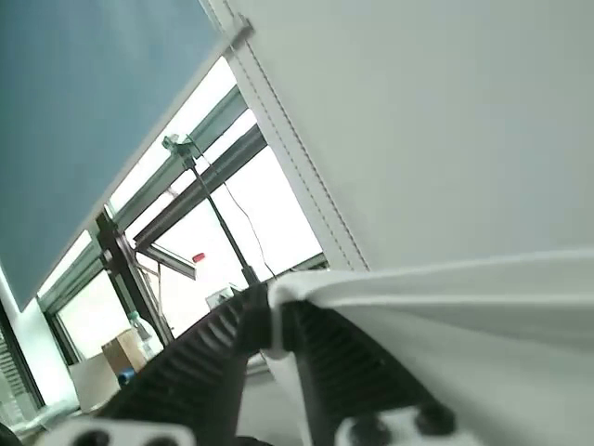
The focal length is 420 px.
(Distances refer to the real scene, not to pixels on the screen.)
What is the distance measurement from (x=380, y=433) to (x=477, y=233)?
1.617ft

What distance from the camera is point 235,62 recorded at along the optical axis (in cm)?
67.7

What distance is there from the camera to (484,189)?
50.7 centimetres

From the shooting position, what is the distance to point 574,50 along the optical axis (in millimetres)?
435

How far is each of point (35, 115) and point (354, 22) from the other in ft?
3.58

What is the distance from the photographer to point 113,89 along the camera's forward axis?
975 millimetres

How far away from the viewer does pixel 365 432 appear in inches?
2.87

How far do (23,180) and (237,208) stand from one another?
80.3 cm

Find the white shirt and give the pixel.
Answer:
(445, 297)

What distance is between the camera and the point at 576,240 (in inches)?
17.95

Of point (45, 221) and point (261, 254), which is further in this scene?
point (45, 221)

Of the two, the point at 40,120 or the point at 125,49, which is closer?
the point at 125,49

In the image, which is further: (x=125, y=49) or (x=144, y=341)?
(x=144, y=341)

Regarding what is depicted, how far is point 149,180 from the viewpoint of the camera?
4.157ft

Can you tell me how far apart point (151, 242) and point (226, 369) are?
1319 mm

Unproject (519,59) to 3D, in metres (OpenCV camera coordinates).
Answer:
(0.248, -0.182, 0.464)

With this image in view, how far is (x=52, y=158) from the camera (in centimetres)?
123.9

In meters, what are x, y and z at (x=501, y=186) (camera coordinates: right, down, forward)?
(0.243, -0.044, 0.495)
